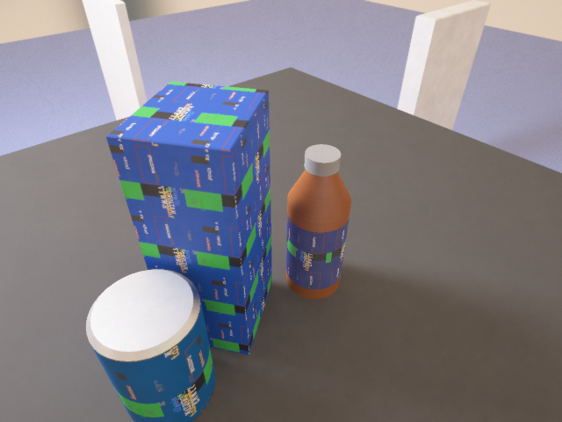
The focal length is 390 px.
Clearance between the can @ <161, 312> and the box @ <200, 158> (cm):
0.5 centimeters
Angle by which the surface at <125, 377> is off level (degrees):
90°
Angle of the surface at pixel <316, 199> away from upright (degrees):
28°
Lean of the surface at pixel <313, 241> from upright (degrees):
0°
